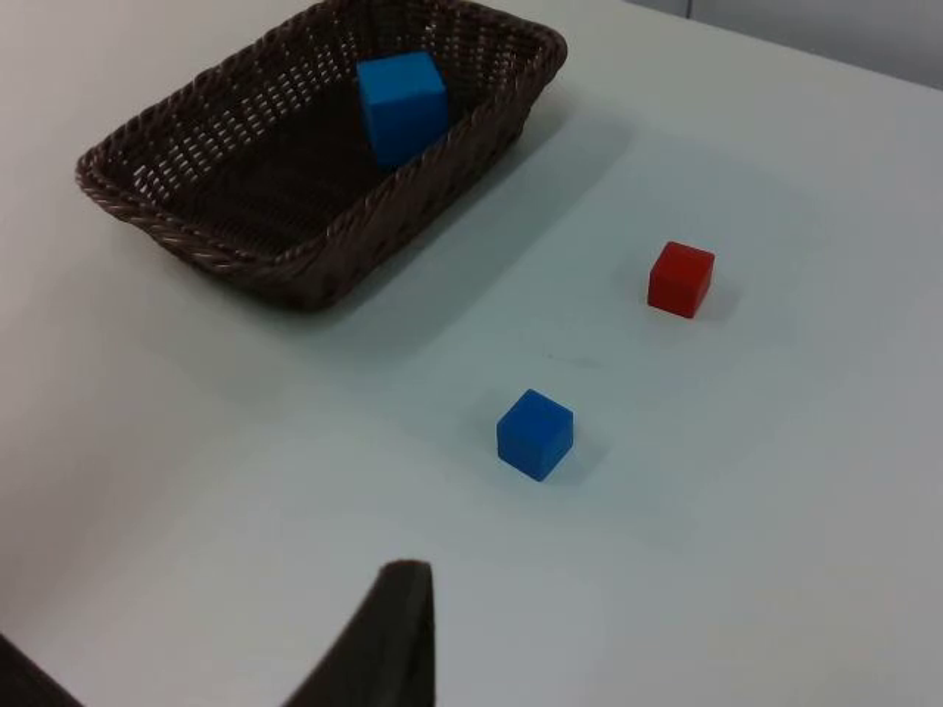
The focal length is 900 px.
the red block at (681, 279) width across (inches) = 1.4
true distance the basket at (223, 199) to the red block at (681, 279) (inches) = 12.1
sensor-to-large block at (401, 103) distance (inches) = 22.8
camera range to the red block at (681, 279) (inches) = 20.5
